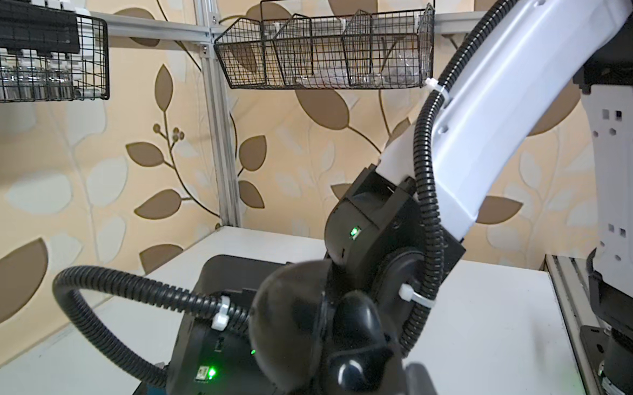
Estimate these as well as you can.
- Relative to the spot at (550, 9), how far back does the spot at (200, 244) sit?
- about 61.9 centimetres
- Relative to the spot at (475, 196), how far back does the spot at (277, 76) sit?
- about 53.3 centimetres
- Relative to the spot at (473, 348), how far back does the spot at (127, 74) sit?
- about 21.4 centimetres
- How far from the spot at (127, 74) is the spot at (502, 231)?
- about 75.3 centimetres
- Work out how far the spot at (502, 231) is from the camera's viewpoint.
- about 68.6 centimetres
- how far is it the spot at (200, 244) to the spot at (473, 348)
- about 58.1 centimetres
